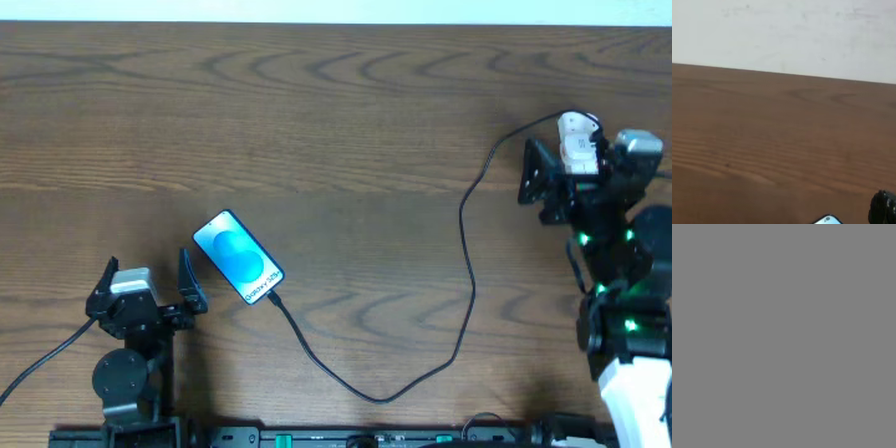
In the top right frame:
Can you tell me which is farther away, the spot at pixel x=742, y=105 or the spot at pixel x=834, y=29?
The spot at pixel x=834, y=29
How far from the camera would you say the spot at pixel x=683, y=142 is?
37 cm
Tell me the distance from the viewpoint to the white wall seen at x=818, y=17.
55 cm
Tell me how far into the scene the spot at pixel x=850, y=114 sits, measured from the camera.
48 cm
